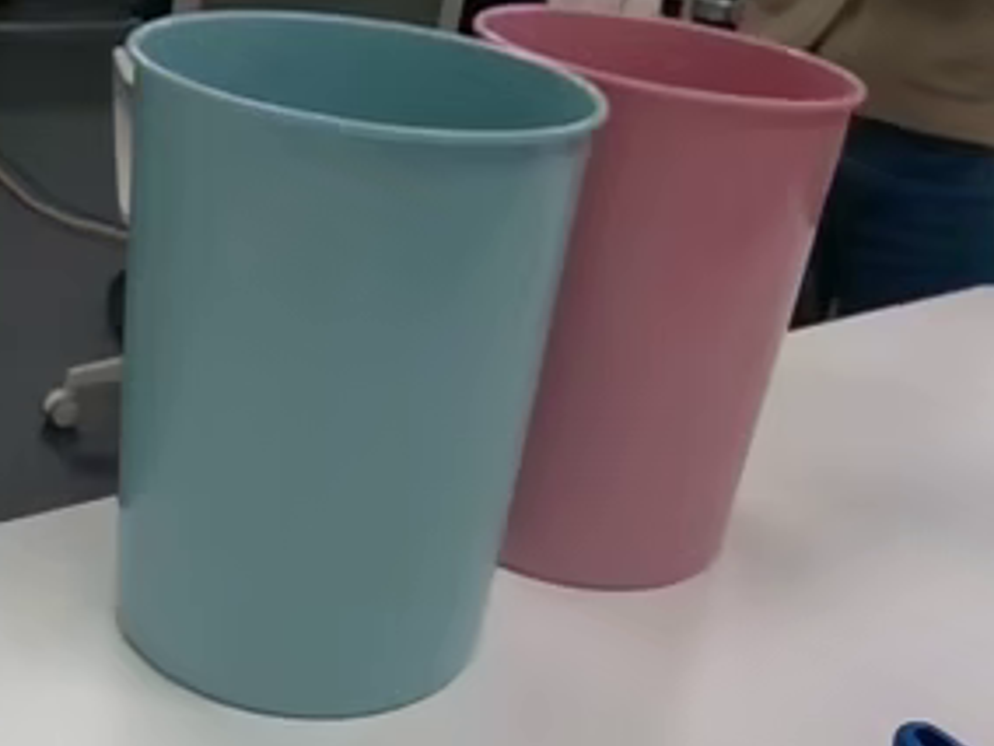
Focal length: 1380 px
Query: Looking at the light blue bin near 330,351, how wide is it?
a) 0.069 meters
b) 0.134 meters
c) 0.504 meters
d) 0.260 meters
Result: b
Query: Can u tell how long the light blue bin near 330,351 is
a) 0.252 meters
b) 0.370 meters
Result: a
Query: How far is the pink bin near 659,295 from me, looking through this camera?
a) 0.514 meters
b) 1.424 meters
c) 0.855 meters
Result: a
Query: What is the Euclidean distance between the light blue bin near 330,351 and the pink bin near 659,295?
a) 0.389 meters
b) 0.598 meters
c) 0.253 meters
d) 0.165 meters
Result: d
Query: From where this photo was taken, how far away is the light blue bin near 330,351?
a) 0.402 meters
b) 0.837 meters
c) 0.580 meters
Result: a
